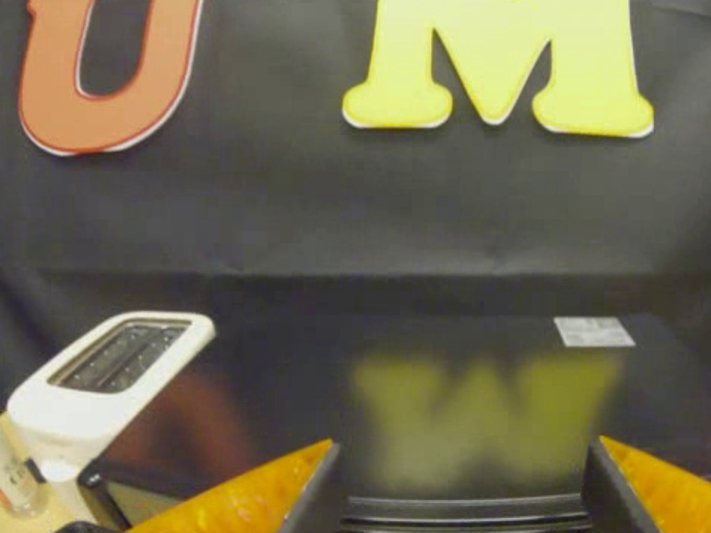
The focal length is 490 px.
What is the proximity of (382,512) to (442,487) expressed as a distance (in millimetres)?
27

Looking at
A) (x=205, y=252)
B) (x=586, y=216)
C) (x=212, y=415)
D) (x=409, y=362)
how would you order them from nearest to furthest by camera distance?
(x=212, y=415) → (x=409, y=362) → (x=586, y=216) → (x=205, y=252)

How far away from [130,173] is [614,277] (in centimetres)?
56.3

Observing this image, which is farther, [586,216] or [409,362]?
[586,216]

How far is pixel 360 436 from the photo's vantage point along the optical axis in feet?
0.674

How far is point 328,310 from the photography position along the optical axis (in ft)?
1.700

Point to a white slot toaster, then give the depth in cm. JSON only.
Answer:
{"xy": [107, 398], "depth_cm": 30.0}

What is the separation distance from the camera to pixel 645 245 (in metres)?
0.475

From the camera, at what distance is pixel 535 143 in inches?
18.84

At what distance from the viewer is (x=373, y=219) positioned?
19.86 inches

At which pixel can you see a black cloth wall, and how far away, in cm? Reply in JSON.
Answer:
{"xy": [460, 210], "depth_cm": 49.5}

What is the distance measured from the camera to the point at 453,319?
0.331m

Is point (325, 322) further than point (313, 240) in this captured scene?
No

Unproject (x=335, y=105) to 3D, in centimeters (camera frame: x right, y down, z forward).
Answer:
(-2.7, -19.1, 49.3)

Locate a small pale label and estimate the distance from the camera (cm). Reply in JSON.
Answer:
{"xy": [594, 332], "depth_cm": 29.4}

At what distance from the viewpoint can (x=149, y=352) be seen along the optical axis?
38.1 centimetres

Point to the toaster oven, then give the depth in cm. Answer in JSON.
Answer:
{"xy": [460, 421], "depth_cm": 21.1}

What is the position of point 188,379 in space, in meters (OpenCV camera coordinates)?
(-0.097, 0.070, 0.261)

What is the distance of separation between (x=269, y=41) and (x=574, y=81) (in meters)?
0.339

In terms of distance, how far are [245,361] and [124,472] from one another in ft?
0.396

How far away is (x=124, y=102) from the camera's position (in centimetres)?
50.6
